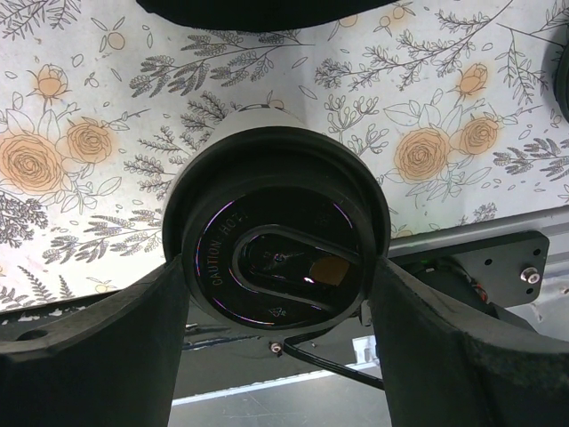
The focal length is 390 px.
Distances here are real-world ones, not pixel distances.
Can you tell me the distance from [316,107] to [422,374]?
18.9cm

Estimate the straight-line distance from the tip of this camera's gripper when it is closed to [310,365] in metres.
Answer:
0.23

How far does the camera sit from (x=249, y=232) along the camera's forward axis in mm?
131

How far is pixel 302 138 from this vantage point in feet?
0.44

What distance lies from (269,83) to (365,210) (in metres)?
0.13

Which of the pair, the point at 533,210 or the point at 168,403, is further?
the point at 533,210

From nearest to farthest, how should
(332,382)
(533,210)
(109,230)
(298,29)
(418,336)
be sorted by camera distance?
(418,336) → (298,29) → (109,230) → (533,210) → (332,382)

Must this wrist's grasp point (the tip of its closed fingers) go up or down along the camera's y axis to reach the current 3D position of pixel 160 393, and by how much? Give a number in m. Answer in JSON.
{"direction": "down", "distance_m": 0.032}

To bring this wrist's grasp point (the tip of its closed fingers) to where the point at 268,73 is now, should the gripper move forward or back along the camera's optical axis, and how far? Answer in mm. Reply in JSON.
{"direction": "forward", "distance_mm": 86}

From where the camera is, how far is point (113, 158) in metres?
0.25

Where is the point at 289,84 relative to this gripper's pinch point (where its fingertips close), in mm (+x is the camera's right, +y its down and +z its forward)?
(5, -100, 90)

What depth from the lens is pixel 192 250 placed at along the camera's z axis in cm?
13.4

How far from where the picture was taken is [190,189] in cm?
13.7

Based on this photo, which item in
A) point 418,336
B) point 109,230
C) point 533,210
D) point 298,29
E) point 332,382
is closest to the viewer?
point 418,336

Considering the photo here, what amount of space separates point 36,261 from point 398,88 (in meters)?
0.28

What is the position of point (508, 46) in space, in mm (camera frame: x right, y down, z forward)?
(142, -105, 242)

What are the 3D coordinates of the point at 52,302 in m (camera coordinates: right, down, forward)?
(-0.180, 0.069, 0.294)

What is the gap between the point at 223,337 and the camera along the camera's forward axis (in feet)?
1.06

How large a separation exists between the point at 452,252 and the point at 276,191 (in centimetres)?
22.4

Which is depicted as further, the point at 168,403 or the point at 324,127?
the point at 324,127

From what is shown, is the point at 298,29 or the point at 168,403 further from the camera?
the point at 298,29

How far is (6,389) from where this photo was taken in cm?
5.0

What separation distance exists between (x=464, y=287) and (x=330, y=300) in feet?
0.56

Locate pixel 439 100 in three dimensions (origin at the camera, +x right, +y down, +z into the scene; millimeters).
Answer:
(102, -74, 254)

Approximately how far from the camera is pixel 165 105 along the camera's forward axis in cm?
23.7

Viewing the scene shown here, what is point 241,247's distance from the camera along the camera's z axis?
0.437 ft

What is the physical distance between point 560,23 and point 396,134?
11.8 centimetres
